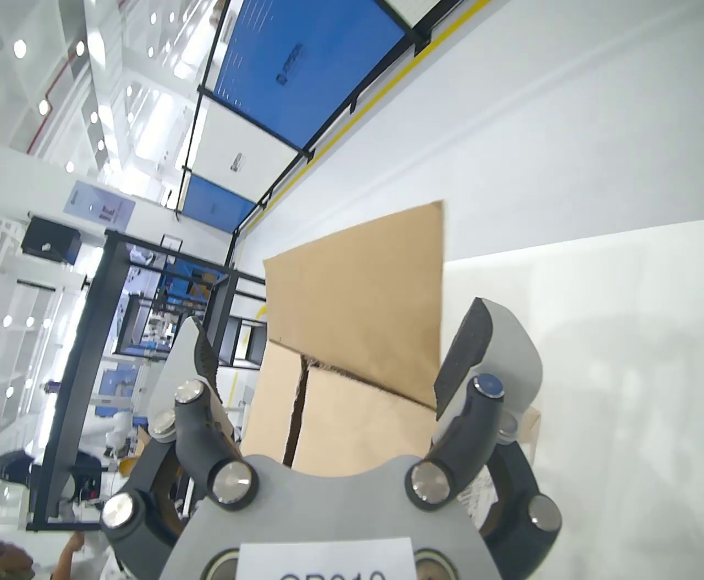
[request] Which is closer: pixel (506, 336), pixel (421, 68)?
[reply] pixel (506, 336)
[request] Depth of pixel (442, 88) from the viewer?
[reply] approx. 1416 mm
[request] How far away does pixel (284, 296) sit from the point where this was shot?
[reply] approx. 335 mm
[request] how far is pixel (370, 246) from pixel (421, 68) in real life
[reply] approx. 2064 mm
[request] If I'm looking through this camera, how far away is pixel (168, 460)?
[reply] approx. 76 mm
